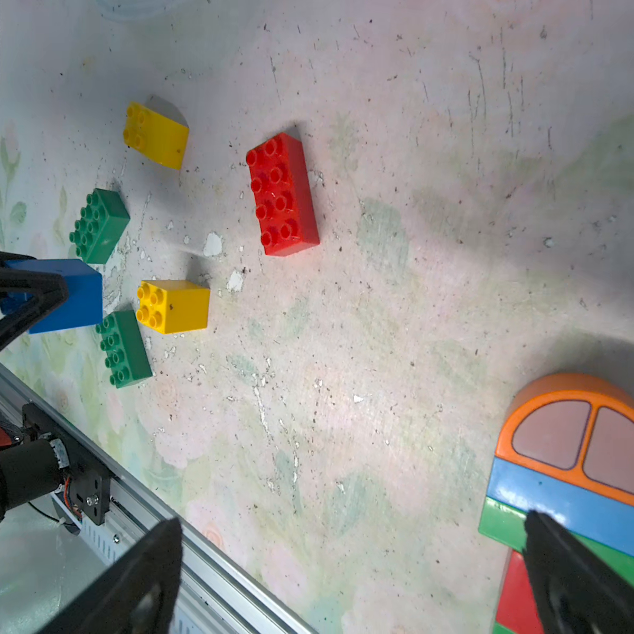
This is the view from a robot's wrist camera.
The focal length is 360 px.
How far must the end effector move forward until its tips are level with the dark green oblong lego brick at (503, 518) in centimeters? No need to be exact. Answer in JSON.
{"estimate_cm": 5}
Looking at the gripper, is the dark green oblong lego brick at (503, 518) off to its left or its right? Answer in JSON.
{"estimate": "right"}
